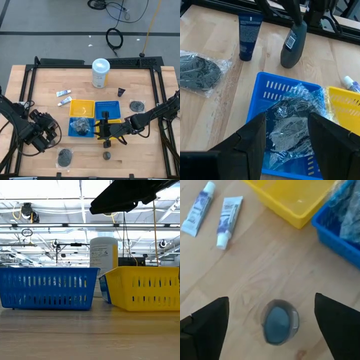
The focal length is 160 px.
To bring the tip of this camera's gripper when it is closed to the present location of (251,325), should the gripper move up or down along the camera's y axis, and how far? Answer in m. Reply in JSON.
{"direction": "down", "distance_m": 0.059}

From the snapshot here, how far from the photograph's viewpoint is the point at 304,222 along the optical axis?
230 mm

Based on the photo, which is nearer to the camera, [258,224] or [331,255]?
[331,255]

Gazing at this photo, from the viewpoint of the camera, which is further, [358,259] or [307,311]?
[307,311]

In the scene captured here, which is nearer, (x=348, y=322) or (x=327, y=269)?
(x=348, y=322)

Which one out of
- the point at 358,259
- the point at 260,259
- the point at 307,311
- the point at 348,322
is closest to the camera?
the point at 348,322

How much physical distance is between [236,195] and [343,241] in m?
0.204

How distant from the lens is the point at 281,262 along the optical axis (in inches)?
9.64

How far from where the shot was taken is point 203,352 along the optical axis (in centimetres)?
6.5

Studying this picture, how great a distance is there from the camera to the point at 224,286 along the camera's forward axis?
249 mm

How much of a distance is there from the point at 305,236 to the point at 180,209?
24.3cm

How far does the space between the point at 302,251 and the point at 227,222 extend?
125mm

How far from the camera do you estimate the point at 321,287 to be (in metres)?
0.227

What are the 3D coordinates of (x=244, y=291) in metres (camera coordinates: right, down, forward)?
(-0.039, 0.032, 0.242)

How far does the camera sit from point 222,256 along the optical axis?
0.262 meters

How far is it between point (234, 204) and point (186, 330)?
0.258 metres

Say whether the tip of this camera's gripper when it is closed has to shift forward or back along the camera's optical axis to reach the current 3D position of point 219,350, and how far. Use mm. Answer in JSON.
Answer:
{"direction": "back", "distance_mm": 26}

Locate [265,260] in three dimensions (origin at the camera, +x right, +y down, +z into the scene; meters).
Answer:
(-0.007, -0.015, 0.249)

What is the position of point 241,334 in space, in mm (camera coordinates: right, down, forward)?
(-40, 92, 227)

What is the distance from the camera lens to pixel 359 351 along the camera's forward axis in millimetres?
69

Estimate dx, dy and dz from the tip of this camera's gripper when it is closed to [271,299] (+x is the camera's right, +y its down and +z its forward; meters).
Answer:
(0.001, 0.022, 0.123)

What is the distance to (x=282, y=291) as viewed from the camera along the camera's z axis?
0.766 ft

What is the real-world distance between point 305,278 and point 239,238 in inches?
4.85

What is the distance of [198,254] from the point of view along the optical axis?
0.888 ft

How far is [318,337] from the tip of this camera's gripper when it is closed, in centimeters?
13.6

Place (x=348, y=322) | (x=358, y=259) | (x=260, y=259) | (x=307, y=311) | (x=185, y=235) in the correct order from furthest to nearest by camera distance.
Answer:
1. (x=185, y=235)
2. (x=260, y=259)
3. (x=307, y=311)
4. (x=358, y=259)
5. (x=348, y=322)

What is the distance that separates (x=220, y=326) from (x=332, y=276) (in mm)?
183
